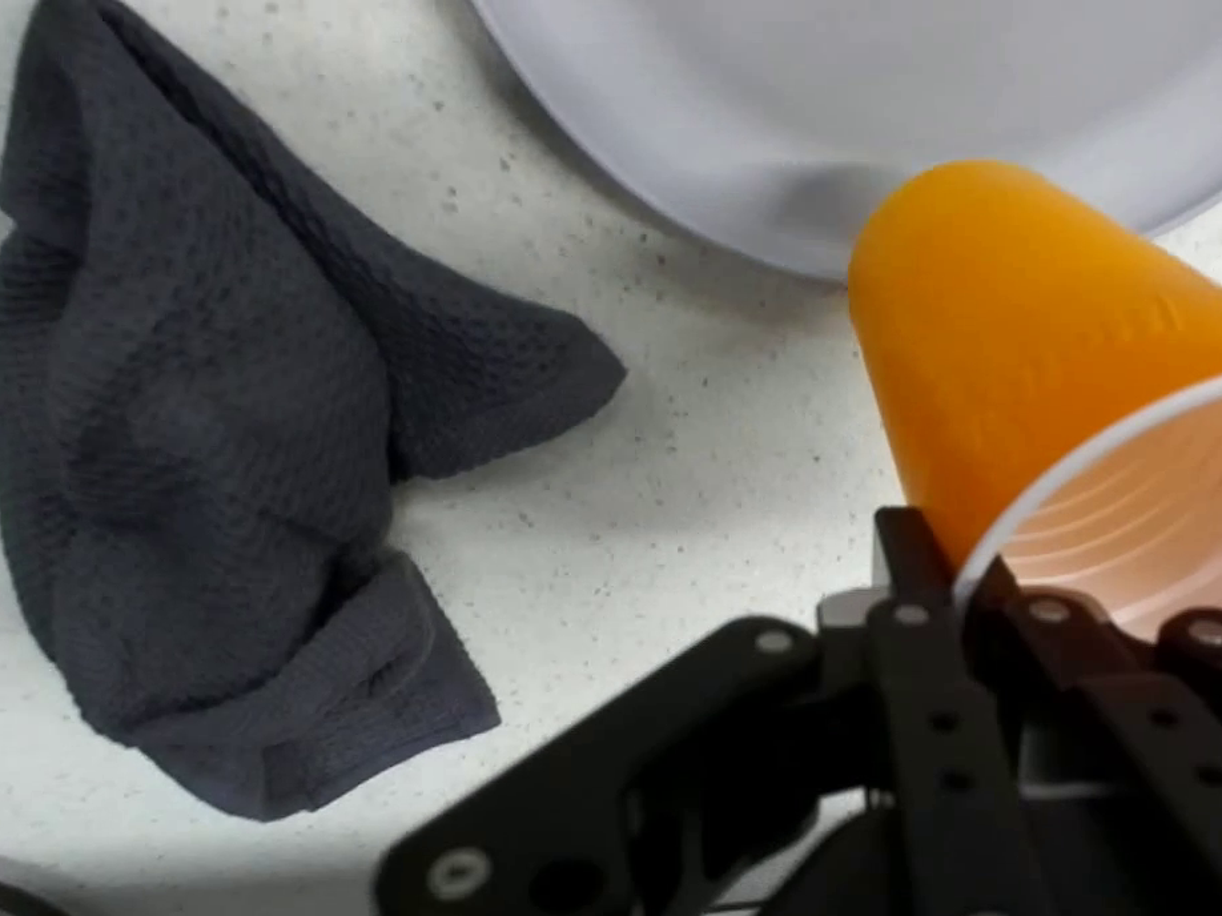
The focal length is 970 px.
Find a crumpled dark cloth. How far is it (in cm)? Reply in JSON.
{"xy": [183, 426], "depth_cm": 22.4}
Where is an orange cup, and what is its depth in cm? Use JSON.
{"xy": [1033, 293], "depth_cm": 16.0}
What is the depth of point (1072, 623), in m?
0.125
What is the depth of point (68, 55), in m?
0.196
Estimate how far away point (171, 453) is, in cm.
22.6
